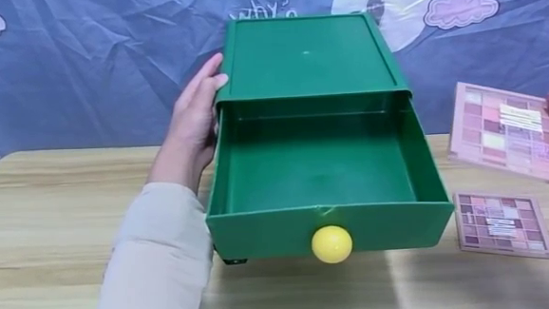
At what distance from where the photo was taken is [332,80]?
44.2 cm

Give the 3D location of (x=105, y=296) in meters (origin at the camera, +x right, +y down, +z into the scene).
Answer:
(-0.118, 0.110, 0.314)

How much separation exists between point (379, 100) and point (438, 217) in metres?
0.191

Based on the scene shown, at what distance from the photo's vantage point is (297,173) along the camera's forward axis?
435 mm

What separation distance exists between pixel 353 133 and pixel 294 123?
66 mm

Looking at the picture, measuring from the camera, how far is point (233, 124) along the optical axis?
1.601 feet

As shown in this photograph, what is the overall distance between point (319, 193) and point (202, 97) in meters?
0.150

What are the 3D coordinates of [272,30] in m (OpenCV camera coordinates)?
(-0.001, -0.165, 0.537)

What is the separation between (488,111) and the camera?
36.6 centimetres

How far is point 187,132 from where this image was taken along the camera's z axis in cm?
42.2

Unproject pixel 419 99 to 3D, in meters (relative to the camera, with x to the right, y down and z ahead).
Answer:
(0.215, -0.090, 0.642)

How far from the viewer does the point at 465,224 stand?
532 millimetres

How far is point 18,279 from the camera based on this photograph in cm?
53.6

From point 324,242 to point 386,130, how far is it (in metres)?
0.190

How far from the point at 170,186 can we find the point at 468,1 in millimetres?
451

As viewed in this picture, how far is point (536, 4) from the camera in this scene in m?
0.550

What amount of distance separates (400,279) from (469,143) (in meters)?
0.228

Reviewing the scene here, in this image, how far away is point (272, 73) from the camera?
1.500 ft
